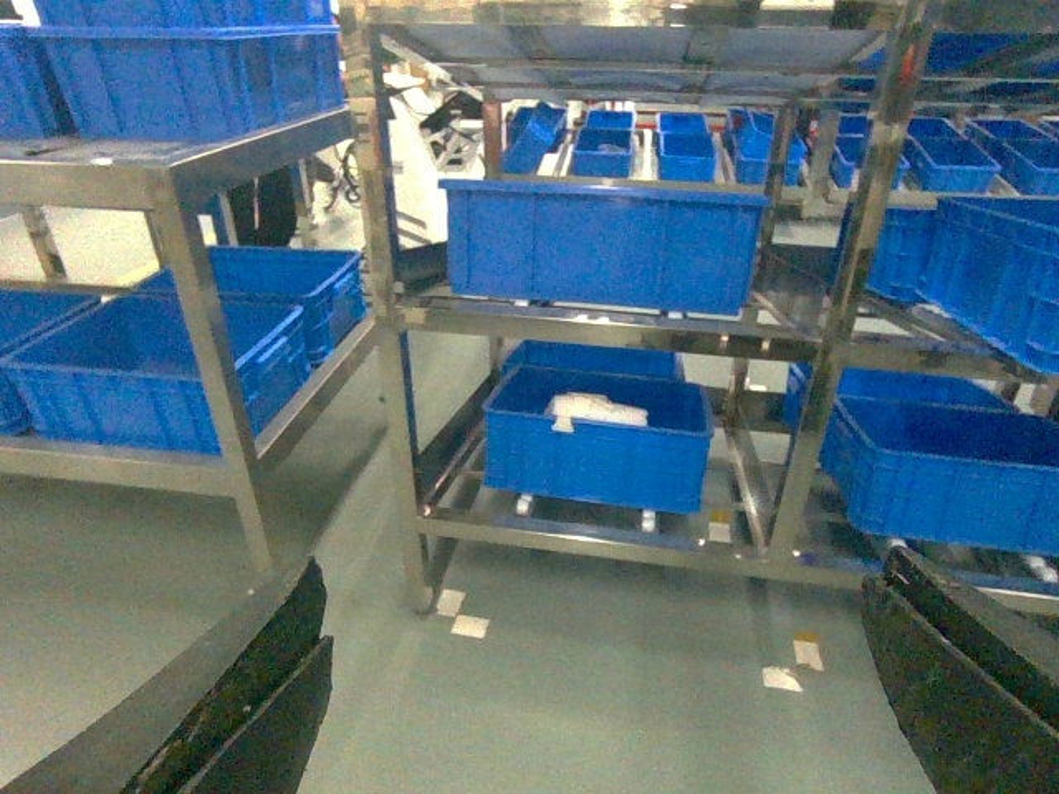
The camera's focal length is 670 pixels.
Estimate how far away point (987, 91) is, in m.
1.093
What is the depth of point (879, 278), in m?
1.289
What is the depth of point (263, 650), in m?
0.081
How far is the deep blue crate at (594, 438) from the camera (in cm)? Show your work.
Physical size ≈ 39.9 cm
Edges: (486, 427), (707, 450)
Size in the image = sqrt((707 - 486)^2 + (450 - 427)^2) = 222 px
Depth = focal length * physical size / size in the image = 670 * 39.9 / 222 = 120.4 cm
